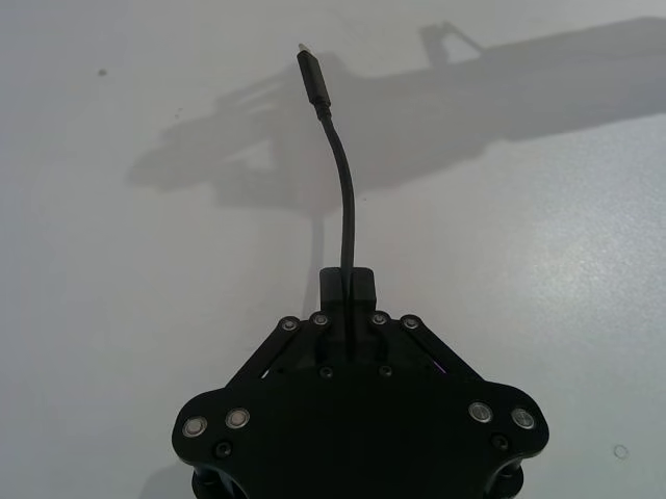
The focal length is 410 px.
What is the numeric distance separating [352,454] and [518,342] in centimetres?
13.4

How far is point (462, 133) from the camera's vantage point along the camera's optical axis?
24.9cm

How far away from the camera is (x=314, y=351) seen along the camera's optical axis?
140 mm

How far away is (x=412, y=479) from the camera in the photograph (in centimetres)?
8.8

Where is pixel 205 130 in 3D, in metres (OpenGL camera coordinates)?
(-0.083, 0.079, -0.267)

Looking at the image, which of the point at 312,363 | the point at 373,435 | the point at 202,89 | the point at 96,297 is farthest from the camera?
the point at 202,89

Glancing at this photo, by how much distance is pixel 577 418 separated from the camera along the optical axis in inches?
7.15

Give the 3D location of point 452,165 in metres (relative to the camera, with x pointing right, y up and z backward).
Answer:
(0.071, 0.050, -0.240)

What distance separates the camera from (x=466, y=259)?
21.7 cm

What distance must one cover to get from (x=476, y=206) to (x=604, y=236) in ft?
0.221

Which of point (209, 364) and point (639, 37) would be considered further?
point (639, 37)

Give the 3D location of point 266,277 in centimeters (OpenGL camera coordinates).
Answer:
(-3.5, -1.4, -22.3)

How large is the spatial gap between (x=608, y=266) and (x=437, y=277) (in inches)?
3.44

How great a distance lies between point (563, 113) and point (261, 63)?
0.659ft

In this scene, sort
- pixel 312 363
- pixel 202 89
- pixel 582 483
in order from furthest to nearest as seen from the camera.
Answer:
pixel 202 89 → pixel 582 483 → pixel 312 363

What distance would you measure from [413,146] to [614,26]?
0.545 ft

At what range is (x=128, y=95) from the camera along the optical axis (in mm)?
287

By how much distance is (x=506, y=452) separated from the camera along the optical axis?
0.096 m

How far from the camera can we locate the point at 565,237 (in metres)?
0.217

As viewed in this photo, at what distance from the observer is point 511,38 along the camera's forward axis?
276 mm

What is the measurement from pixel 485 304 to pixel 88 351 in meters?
0.207

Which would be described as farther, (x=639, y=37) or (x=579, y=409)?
(x=639, y=37)
